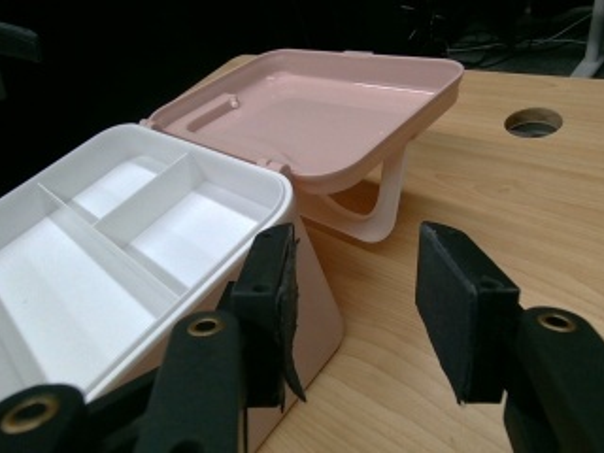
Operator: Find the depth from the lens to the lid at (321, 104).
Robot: about 350 mm
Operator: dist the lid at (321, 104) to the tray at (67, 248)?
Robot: about 221 mm
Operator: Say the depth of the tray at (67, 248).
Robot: about 278 mm
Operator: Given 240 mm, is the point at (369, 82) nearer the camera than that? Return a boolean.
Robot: false
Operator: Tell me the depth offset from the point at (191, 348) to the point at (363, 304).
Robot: about 237 mm
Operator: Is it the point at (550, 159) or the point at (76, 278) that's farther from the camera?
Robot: the point at (550, 159)
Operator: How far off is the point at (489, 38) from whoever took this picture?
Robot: about 1834 mm
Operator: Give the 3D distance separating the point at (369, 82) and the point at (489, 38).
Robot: about 1852 mm
